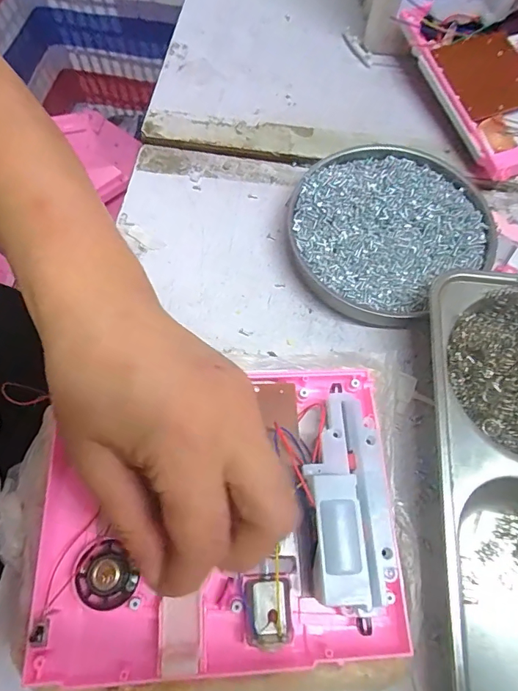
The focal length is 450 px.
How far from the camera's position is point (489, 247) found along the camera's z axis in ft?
0.981

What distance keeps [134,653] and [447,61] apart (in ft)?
1.435

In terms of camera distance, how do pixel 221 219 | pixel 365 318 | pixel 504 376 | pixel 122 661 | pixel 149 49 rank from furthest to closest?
pixel 149 49 > pixel 221 219 > pixel 365 318 > pixel 504 376 > pixel 122 661

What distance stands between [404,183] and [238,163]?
126 mm

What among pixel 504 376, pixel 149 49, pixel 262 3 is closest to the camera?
pixel 504 376

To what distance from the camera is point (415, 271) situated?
0.292 m

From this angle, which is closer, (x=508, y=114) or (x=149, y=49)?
(x=508, y=114)

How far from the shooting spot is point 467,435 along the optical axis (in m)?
0.232

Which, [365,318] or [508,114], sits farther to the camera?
[508,114]

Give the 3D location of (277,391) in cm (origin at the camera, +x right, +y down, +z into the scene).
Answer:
(1.0, 2.4, 23.6)

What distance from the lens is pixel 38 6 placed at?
1001 millimetres

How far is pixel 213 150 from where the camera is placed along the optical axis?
34.8 centimetres

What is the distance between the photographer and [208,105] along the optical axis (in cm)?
36.0

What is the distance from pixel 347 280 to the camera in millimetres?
291

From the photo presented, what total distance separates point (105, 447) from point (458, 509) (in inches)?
6.76

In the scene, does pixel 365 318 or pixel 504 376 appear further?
pixel 365 318

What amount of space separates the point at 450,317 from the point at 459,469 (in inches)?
3.32

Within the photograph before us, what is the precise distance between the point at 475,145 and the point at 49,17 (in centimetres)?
113.8

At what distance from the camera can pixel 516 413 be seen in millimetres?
237

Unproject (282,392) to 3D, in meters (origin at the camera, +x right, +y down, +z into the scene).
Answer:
(0.012, 0.025, 0.237)

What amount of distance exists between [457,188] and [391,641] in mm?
281

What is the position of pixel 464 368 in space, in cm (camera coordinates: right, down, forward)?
(11.3, 1.3, 24.5)

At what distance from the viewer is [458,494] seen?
0.222 metres
